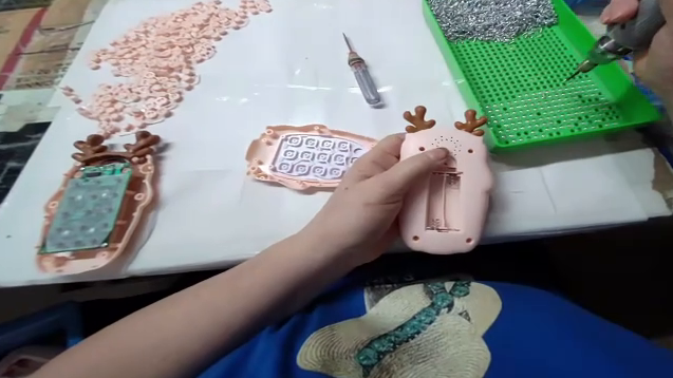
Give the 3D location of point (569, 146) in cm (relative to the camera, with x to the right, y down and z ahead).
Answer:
(20.8, -4.5, 26.1)

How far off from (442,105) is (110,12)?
16.90 inches

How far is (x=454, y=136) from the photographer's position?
9.31 inches

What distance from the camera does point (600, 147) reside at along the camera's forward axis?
0.847 ft

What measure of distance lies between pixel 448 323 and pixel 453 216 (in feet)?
0.27

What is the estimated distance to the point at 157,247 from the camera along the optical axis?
1.058 feet

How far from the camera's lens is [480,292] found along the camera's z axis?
23.3 cm

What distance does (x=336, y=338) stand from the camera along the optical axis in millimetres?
230

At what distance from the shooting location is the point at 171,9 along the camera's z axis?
390 mm

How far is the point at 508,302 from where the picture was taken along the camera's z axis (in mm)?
224

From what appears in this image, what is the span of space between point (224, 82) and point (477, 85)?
258mm

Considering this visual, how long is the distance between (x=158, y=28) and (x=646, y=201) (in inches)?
21.50

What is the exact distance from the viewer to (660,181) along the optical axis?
24.2 centimetres

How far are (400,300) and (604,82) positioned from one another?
0.31 meters

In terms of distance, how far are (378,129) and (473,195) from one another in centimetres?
12.5

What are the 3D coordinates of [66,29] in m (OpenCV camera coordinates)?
(-0.315, -0.252, 0.420)

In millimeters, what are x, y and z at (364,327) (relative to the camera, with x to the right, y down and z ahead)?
(22, 106, 239)

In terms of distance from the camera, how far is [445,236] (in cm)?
23.7
